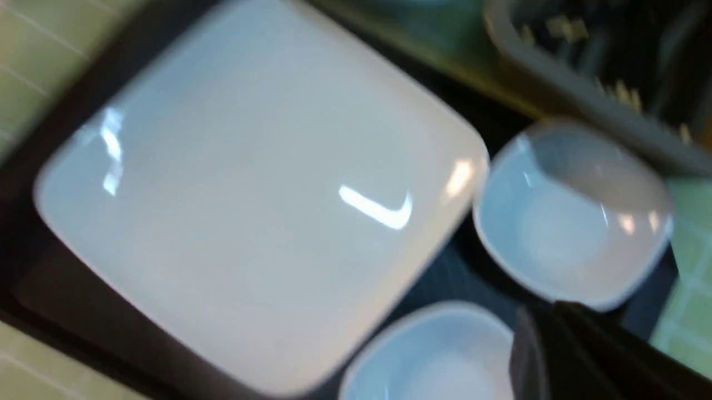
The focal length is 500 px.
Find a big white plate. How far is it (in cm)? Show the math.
Position in the image: (256, 195)
Endpoints: (152, 319), (370, 49)
Apparent size = sqrt((370 - 152)**2 + (319 - 49)**2) = 347 px
Actual size ~ 24.9 cm
Distance = focal length * actual size / apparent size = 500 * 24.9 / 347 = 35.9 cm
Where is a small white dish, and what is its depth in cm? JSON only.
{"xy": [572, 211], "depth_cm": 37.3}
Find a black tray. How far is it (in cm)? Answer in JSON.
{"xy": [60, 304], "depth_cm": 33.3}
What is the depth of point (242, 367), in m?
0.332
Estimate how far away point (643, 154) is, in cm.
33.2
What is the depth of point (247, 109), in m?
0.374
